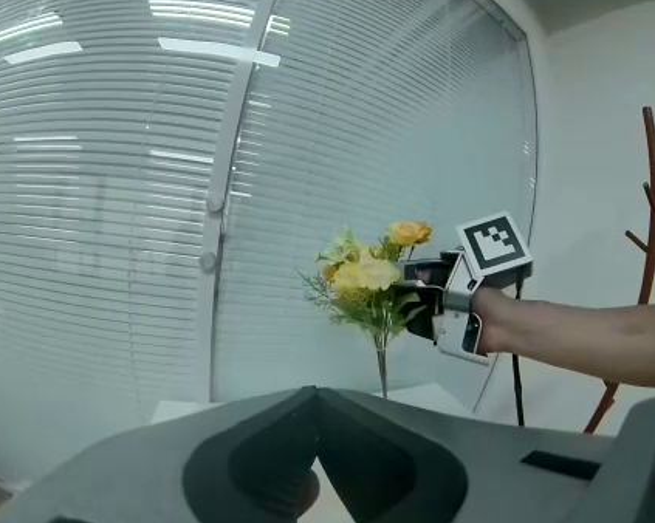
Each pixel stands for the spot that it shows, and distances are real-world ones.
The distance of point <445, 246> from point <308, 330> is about 44.4 cm.
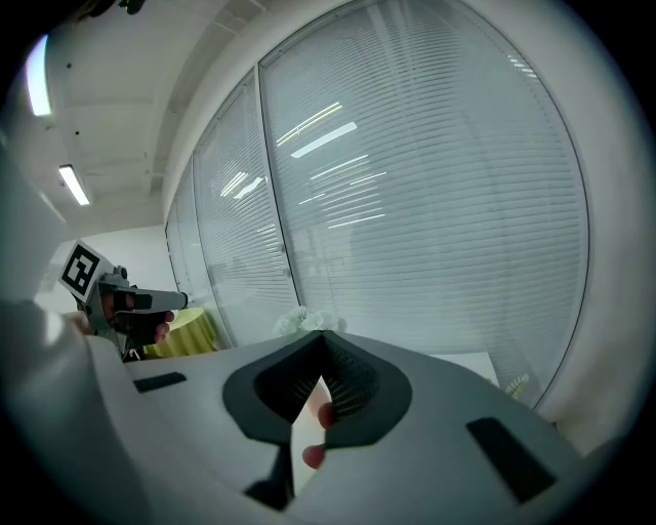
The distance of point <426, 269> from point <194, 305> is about 275.4 cm.
